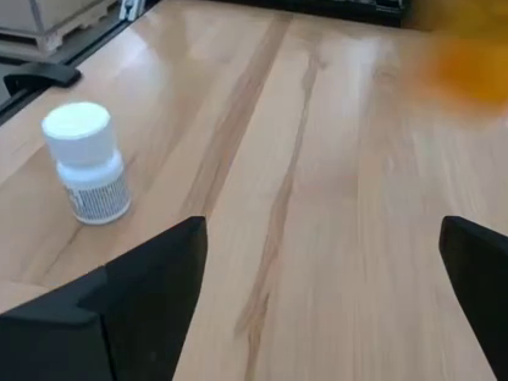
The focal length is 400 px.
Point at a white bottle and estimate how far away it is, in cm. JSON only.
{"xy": [78, 123], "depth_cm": 20.5}
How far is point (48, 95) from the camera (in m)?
0.340
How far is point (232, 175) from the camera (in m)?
0.283
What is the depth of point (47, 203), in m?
0.248
